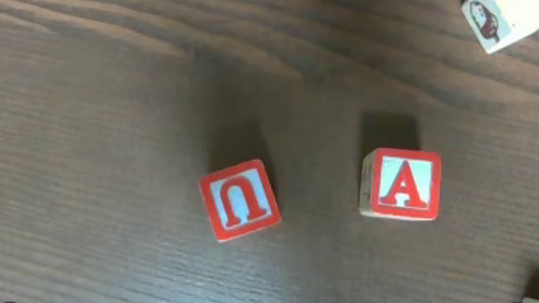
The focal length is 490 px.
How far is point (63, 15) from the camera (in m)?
0.26
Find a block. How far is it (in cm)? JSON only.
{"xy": [235, 187], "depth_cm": 21.9}
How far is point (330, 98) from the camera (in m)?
0.25
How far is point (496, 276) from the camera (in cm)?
24.1
